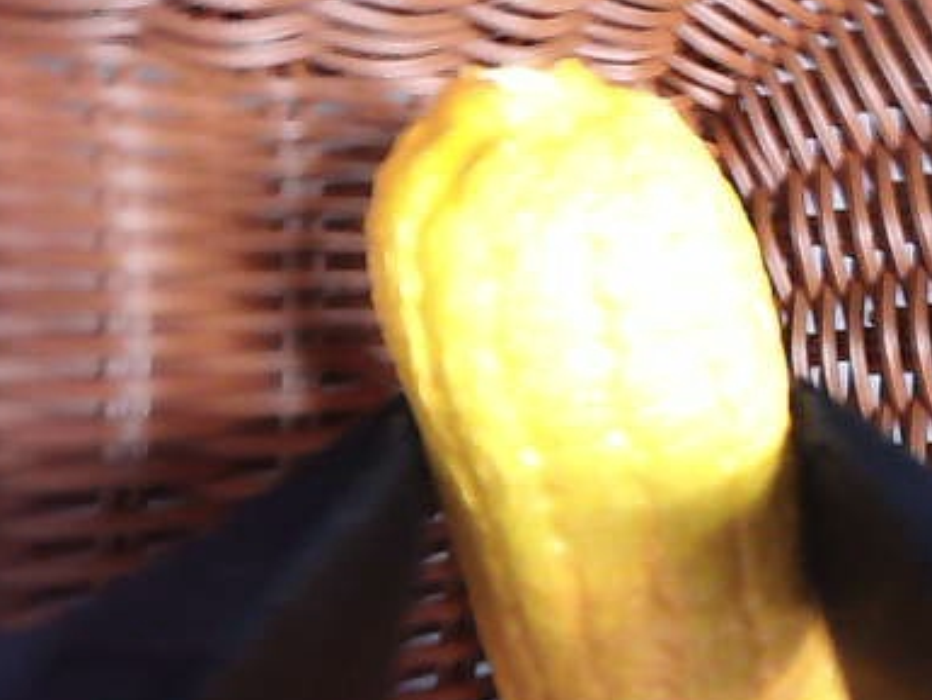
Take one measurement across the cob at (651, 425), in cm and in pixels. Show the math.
Actual size ≈ 4.7 cm
Edge pixels: (434, 468), (788, 399)
Size in pixels = √((788 - 434)² + (468 - 399)²) = 361 px
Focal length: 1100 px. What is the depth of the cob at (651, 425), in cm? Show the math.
Depth = focal length · actual size / size in pixels = 1100 · 4.7 / 361 = 14.3 cm
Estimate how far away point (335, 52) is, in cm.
21.1
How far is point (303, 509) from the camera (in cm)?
11.8
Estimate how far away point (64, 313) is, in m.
0.180
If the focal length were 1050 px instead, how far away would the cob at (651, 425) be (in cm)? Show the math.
Depth = focal length · actual size / size in pixels = 1050 · 4.7 / 361 = 13.7 cm
